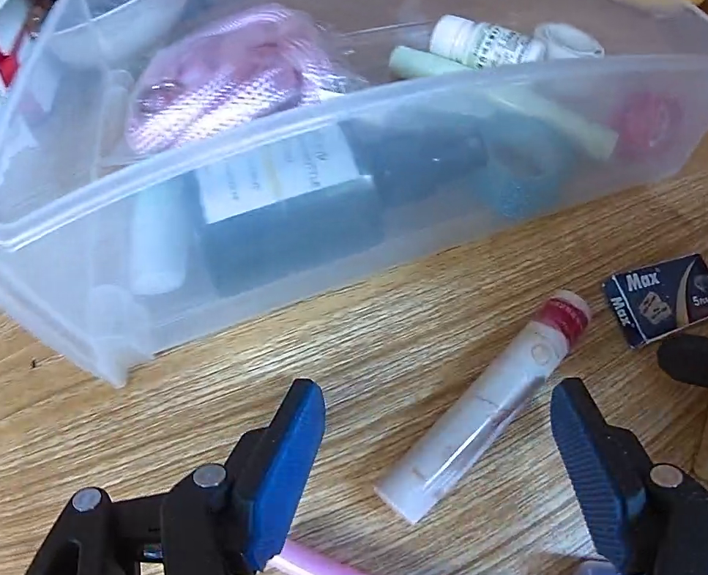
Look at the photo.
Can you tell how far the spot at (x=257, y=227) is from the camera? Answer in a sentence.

Seen from the camera, the spot at (x=257, y=227) lies at a depth of 105 millimetres.

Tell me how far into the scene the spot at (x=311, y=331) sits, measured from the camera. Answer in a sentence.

The picture puts the spot at (x=311, y=331) at a depth of 143 millimetres.

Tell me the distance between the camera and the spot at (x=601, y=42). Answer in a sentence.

The camera sees the spot at (x=601, y=42) at a depth of 184 millimetres.

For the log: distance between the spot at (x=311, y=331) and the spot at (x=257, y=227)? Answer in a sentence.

The straight-line distance between the spot at (x=311, y=331) and the spot at (x=257, y=227) is 48 millimetres.

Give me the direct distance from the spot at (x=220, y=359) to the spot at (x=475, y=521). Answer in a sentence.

The 3D distance between the spot at (x=220, y=359) and the spot at (x=475, y=521) comes to 91 millimetres.

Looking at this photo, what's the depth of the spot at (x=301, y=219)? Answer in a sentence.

The camera sees the spot at (x=301, y=219) at a depth of 108 millimetres.

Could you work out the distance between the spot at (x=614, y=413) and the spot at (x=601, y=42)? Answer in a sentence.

The vector from the spot at (x=614, y=413) to the spot at (x=601, y=42) has a length of 188 millimetres.

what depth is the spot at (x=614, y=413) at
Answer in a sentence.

The z-distance from the camera to the spot at (x=614, y=413) is 120 millimetres.

